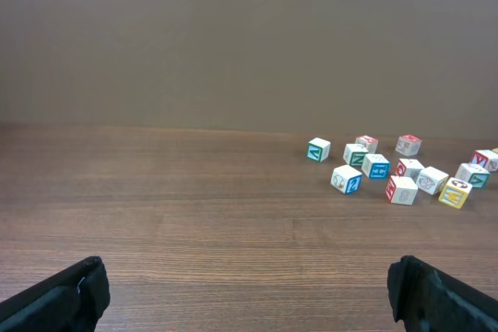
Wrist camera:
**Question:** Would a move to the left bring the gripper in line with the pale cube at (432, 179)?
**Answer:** No

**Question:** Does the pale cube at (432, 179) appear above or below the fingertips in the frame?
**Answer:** In the frame, the pale cube at (432, 179) is above the fingertips.

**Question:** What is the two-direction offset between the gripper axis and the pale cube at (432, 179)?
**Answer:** You'd move 26.9 centimetres right and 14.2 centimetres down.

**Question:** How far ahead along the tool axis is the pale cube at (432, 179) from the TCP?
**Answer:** 32.4 centimetres in the pointing direction.

